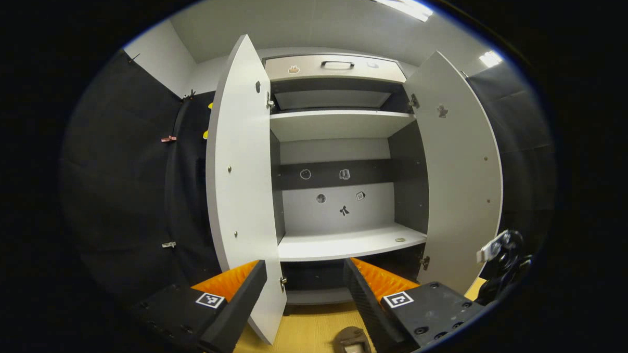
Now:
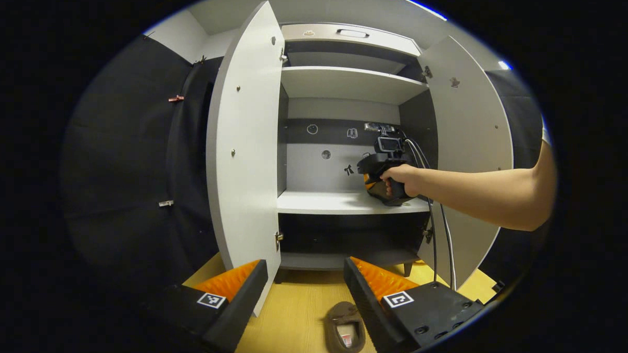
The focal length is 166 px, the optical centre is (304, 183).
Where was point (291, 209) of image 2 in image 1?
[291, 257]
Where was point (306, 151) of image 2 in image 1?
[301, 197]
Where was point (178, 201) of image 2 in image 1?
[181, 243]
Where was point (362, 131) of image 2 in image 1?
[354, 170]
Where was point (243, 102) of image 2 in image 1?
[236, 179]
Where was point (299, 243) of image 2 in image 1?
[303, 282]
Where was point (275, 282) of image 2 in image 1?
[284, 314]
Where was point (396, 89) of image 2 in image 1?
[383, 123]
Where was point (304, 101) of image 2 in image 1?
[295, 145]
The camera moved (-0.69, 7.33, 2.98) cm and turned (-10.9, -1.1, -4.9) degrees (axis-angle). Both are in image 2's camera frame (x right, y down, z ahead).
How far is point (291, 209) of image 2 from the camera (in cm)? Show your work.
Match in image 1: (291, 257)
Lens distortion: too large to triangulate
Depth by eye ≈ 42.5 cm
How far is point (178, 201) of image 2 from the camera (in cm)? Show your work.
Match in image 1: (181, 243)
Lens distortion: too large to triangulate
Depth by eye ≈ 78.2 cm
